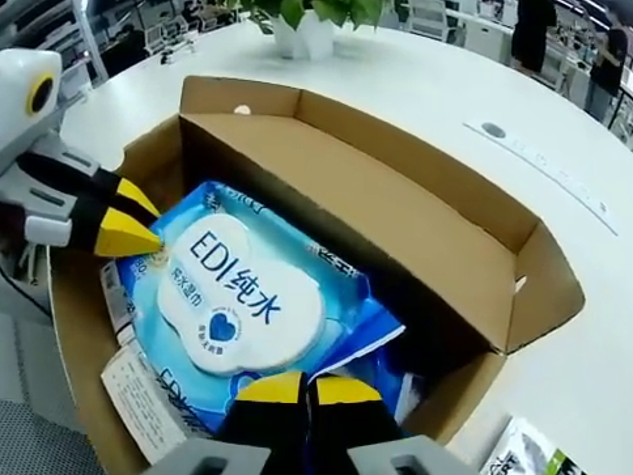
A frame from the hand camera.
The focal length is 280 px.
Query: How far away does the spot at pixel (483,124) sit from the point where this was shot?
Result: 34.2 cm
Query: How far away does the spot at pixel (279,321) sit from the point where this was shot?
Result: 12.8 cm
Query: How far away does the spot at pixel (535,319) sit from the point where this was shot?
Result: 8.3 cm
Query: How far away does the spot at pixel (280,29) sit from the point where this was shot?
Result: 50.3 cm
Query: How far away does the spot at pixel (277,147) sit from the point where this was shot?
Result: 19.4 cm
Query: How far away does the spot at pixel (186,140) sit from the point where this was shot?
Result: 22.7 cm
